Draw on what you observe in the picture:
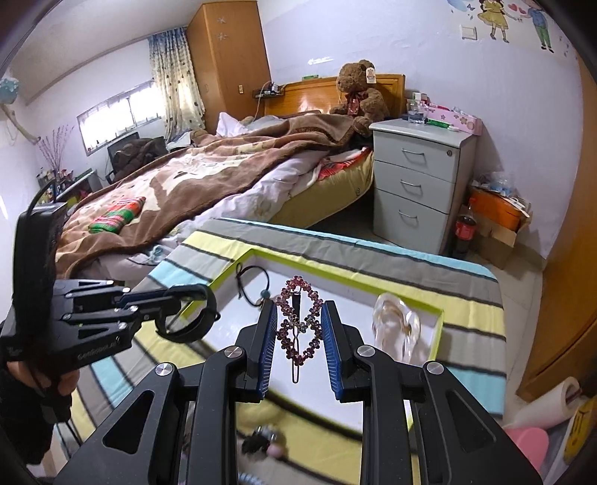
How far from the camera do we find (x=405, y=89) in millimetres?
985

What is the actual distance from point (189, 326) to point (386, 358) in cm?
15.0

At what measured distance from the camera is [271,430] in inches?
6.36

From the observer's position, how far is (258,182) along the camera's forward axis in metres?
0.76

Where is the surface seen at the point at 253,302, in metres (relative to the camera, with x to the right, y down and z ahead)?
(-0.058, 0.069, 0.301)

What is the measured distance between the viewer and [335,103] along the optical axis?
1.38 metres

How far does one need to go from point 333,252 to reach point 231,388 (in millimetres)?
310

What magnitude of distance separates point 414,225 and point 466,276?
75.0cm

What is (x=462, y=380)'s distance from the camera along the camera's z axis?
168 mm

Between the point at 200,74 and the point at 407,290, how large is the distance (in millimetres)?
2794

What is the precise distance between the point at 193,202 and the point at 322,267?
572 millimetres

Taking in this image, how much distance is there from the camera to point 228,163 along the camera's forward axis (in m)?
1.11

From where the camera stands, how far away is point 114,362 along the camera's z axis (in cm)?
23.4

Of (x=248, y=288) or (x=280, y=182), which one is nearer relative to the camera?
(x=248, y=288)

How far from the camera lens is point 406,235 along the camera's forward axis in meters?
1.01

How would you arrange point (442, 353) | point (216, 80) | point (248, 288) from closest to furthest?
point (442, 353) → point (248, 288) → point (216, 80)

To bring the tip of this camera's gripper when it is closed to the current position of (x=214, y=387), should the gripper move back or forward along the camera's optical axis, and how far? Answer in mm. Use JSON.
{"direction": "back", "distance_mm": 70}

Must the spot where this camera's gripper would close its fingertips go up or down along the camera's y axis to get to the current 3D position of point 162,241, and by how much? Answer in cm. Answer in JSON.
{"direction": "up", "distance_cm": 6.3}

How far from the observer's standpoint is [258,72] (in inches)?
68.55

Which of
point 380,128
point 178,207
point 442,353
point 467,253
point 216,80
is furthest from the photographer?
point 216,80

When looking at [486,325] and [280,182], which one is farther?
[280,182]

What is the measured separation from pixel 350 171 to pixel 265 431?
0.97m

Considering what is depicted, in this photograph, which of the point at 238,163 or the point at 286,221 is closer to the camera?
the point at 286,221

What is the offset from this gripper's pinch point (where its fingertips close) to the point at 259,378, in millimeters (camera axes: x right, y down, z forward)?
(-14, 9, -58)

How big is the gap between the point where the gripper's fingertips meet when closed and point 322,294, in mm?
172

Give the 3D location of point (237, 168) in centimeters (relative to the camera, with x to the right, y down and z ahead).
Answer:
(-26.9, -37.3, 98.0)

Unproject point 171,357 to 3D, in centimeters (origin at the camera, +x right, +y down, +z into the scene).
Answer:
(-16.3, 14.0, 24.3)
